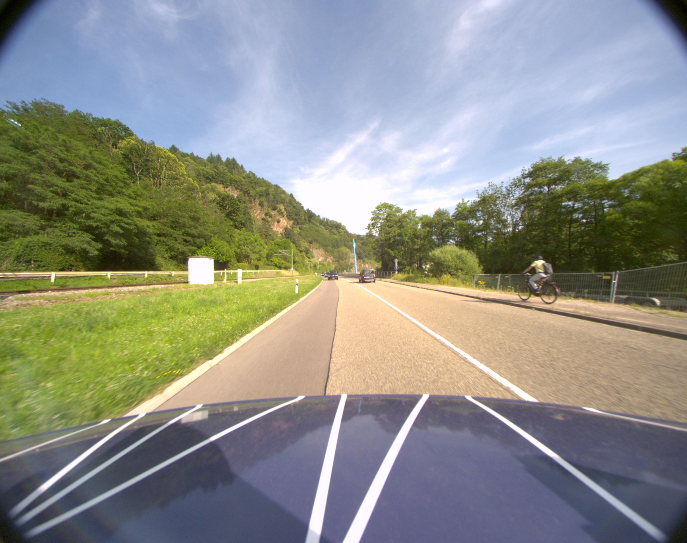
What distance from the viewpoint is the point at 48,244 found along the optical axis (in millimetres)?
19655

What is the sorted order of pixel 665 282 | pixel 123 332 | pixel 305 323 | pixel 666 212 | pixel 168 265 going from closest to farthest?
pixel 123 332
pixel 305 323
pixel 666 212
pixel 665 282
pixel 168 265

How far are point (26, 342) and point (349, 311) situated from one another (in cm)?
849

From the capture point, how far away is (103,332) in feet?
18.9

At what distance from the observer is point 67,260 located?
835 inches

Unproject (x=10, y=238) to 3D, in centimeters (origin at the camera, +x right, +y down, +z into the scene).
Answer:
(-2788, -299, 2012)

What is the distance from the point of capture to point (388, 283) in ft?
92.4

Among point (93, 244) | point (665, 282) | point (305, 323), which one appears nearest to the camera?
point (305, 323)

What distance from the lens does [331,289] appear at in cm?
2286

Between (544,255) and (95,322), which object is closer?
(95,322)

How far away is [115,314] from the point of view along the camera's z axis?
7539mm

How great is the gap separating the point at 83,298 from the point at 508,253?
3271 centimetres

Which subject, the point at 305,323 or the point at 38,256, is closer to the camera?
the point at 305,323

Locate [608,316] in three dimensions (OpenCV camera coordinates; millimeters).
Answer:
(7531, 1208, 6879)

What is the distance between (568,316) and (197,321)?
11.0m

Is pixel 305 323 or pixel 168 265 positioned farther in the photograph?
pixel 168 265

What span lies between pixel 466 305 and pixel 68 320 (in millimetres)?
12963

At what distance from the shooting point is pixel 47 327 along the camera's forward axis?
5832mm

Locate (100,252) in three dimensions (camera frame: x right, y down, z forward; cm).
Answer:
(-2494, -221, 2464)

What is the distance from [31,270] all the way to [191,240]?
19.7 m

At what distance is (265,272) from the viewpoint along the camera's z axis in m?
65.0

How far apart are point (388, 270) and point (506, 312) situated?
1725 inches

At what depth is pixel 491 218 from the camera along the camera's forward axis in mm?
34004
